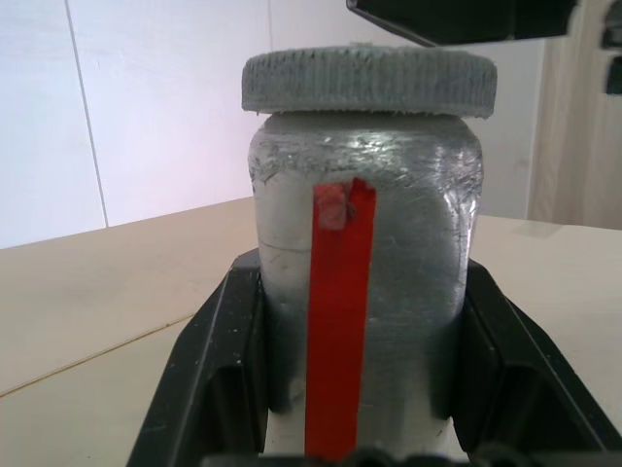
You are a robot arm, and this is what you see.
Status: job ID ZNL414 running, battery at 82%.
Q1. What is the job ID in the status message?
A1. The job ID is ZNL414.

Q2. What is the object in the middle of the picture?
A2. It is a container with a ridged lid.

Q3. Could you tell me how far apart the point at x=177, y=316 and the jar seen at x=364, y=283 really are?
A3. about 0.288 m

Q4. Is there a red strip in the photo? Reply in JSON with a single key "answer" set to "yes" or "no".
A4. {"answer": "yes"}

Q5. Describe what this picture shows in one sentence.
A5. A clear or silvery jar with a ridged grey lid and a strip of red tape sits between black gripper fingers, with a pale tabletop and white panels behind it.

